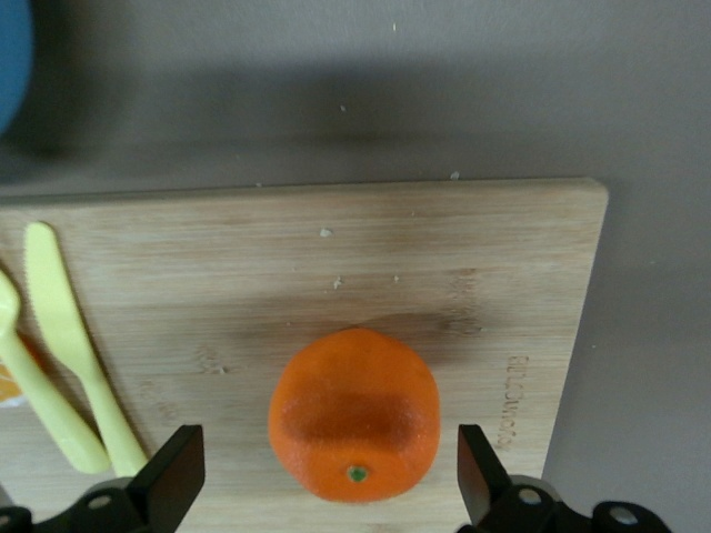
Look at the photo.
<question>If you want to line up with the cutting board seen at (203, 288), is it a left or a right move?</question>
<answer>left</answer>
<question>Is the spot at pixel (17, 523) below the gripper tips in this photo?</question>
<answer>yes</answer>
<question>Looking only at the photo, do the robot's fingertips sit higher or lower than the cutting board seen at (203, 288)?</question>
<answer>lower</answer>
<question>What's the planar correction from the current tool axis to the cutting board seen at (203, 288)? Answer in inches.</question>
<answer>left by 2.3 inches, up by 2.0 inches</answer>
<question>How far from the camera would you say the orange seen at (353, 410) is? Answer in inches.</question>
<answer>about 6.2 inches</answer>
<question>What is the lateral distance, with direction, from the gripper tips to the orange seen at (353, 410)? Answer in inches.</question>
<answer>right by 0.3 inches</answer>
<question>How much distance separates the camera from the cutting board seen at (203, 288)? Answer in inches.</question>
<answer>about 7.6 inches</answer>
